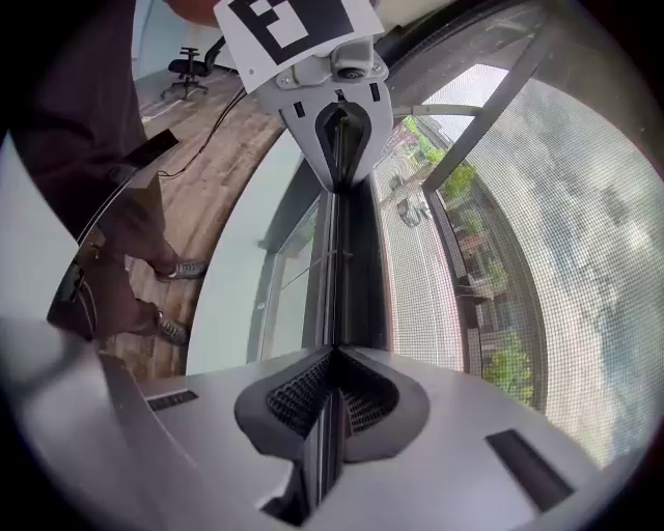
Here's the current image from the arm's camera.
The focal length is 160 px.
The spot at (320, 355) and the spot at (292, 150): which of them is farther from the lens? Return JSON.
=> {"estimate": "spot at (292, 150)"}
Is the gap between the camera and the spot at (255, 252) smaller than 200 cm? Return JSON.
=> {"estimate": true}
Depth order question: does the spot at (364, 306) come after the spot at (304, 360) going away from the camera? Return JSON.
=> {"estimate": true}
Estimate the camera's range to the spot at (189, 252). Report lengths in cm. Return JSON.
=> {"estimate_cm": 78.0}
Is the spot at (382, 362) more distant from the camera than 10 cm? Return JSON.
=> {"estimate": false}
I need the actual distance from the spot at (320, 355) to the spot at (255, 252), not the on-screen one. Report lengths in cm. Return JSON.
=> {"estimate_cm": 97.5}
